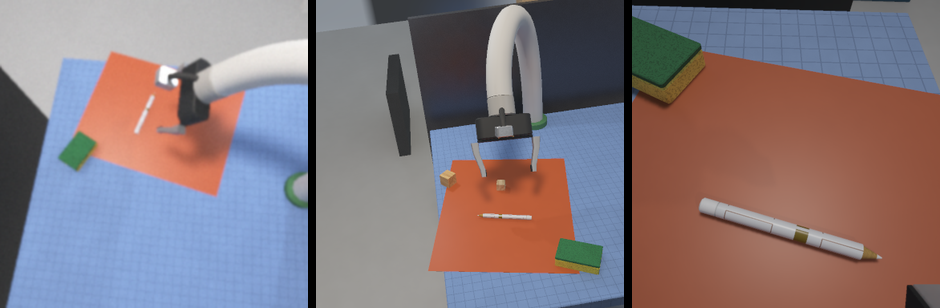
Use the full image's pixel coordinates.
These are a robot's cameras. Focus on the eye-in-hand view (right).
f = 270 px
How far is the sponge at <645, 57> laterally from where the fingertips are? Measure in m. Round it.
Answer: left 0.10 meters
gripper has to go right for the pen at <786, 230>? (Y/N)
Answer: Y
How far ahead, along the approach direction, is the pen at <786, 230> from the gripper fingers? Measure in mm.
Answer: ~96 millimeters
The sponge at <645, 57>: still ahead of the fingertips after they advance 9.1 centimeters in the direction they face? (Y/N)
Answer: Y
